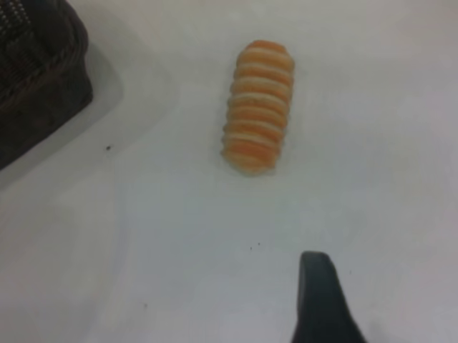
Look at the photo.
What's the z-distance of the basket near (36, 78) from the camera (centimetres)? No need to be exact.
40 centimetres.
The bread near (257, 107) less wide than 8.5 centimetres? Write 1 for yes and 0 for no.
1
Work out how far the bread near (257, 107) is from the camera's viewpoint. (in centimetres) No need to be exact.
42 centimetres.
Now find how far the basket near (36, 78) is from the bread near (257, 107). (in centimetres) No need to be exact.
21 centimetres.
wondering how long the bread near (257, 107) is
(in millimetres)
144 millimetres.
